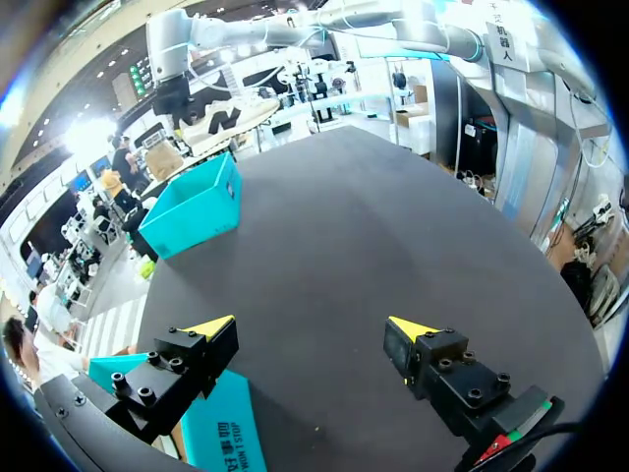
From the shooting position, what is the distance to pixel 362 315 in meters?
0.303

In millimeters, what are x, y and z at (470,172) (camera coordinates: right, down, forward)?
(1627, -706, 1602)

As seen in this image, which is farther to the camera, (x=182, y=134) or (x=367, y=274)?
(x=182, y=134)

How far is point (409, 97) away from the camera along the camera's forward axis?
6.964 ft

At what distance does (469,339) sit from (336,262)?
27.8 centimetres

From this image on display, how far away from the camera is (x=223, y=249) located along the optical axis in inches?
20.07

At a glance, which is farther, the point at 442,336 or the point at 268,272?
the point at 268,272

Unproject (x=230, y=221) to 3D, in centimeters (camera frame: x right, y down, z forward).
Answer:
(-22.9, -5.4, 54.9)

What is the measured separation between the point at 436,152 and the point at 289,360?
2.286 m

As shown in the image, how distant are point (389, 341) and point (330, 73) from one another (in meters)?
3.339

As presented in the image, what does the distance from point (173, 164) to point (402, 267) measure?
2.363m

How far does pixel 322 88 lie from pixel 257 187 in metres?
2.826

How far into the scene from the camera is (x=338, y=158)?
2.409 feet

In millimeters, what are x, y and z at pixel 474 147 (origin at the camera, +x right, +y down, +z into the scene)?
(1607, -934, 1439)

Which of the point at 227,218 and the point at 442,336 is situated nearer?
the point at 442,336

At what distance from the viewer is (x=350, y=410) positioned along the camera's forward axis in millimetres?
202

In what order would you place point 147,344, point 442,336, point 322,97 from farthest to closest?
point 322,97, point 147,344, point 442,336

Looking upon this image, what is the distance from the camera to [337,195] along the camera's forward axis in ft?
1.817

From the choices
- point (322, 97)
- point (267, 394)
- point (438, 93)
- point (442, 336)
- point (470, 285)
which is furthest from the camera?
point (322, 97)

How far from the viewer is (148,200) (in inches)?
46.99

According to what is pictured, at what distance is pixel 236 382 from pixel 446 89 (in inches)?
94.17

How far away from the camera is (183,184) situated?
75.9cm

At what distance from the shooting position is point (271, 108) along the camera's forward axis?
475 mm
